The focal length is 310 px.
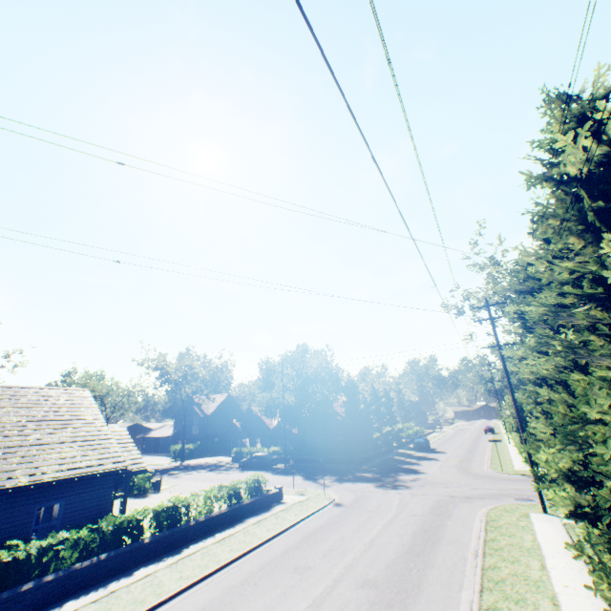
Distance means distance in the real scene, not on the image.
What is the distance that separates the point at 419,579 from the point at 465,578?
1506mm

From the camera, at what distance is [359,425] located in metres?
37.6

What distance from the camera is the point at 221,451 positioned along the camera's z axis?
56969 millimetres

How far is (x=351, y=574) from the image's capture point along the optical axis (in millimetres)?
10859

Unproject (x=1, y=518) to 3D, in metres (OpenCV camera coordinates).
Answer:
(-11.55, 8.11, 11.61)

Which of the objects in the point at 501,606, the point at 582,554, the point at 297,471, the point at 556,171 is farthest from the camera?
the point at 297,471

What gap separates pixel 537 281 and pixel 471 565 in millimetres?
10514

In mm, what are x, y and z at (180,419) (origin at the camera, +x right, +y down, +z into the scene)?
(-26151, 23947, 64125)

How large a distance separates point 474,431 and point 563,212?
82.1 meters

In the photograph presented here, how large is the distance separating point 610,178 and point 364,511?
1900cm

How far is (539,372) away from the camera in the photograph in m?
9.97

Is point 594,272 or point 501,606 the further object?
point 501,606

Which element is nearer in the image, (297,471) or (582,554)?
(582,554)

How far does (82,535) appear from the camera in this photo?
11781 millimetres

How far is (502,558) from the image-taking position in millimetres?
11078

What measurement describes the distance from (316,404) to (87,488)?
30454 mm

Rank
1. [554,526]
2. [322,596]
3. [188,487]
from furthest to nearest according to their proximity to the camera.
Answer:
[188,487], [554,526], [322,596]

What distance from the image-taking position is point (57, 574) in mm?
10398

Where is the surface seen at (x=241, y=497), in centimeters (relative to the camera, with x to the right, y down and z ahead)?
(-398, 1189, 1888)

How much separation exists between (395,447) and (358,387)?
1379cm

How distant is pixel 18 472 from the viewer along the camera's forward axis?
41.0 ft

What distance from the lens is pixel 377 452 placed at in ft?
127

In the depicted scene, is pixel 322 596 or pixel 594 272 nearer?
pixel 594 272
